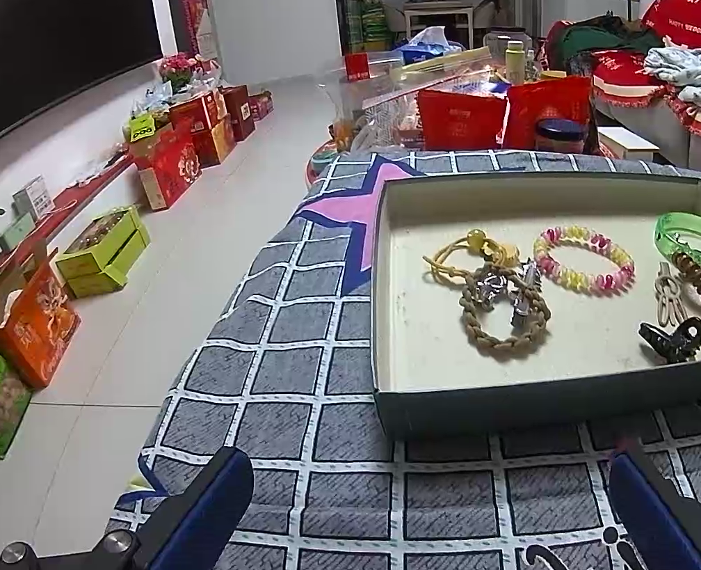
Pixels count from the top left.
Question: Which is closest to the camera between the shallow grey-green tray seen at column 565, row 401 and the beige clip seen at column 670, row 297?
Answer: the shallow grey-green tray

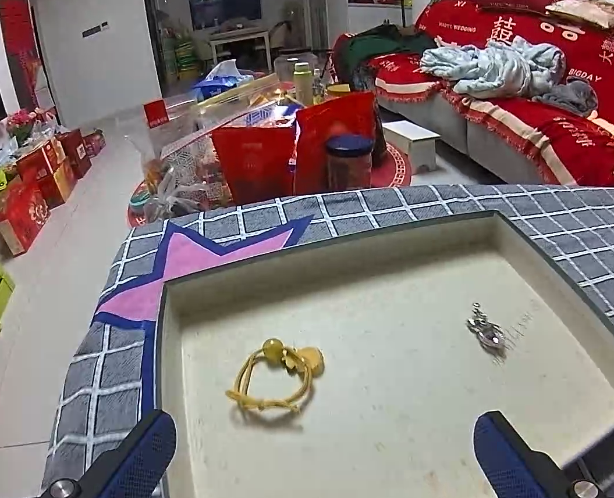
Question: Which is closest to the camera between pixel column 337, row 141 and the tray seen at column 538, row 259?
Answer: the tray seen at column 538, row 259

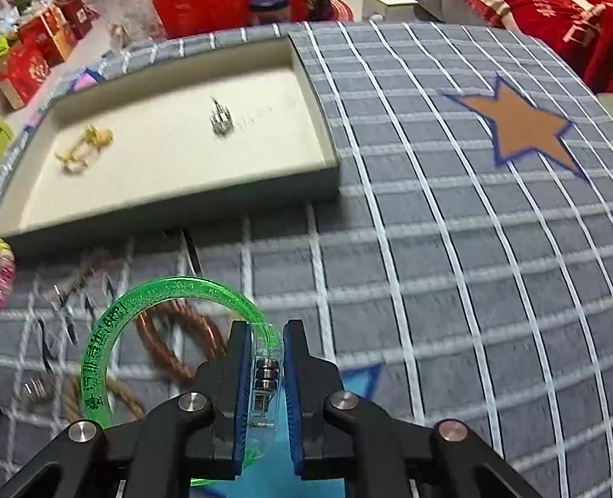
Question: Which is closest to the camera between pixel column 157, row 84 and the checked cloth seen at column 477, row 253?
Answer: the checked cloth seen at column 477, row 253

